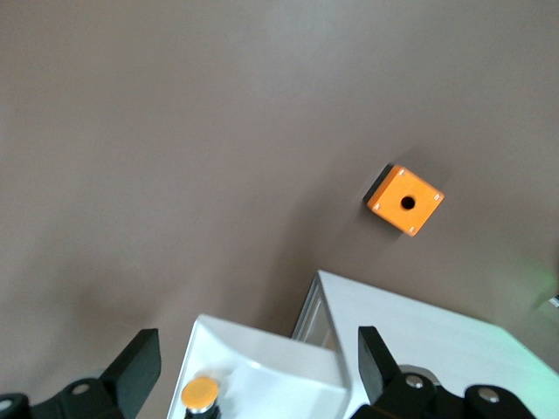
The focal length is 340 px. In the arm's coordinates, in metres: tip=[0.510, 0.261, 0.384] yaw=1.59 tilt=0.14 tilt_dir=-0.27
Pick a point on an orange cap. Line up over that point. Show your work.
Orange cap: at (200, 391)
Where the gripper would land: (282, 187)
Error right in the picture ≈ -0.080 m
Error up in the picture ≈ -0.173 m
Picture right, in the arm's axes = (cos(yaw), sin(yaw)) = (cos(1.59), sin(1.59)) = (-0.019, 1.000)
Picture up, in the arm's axes = (-sin(yaw), cos(yaw)) = (-1.000, -0.019)
Move = error right × picture right + error up × picture up = -0.080 × (-0.019, 1.000) + (-0.173) × (-1.000, -0.019) = (0.175, -0.077) m
Target = tip + move = (0.510, 0.261) + (0.175, -0.077) = (0.685, 0.184) m
Length of the move = √(0.175² + (-0.077)²) = 0.191 m
Lined up to begin with (within 0.02 m)? 0.191 ≥ 0.02, so no
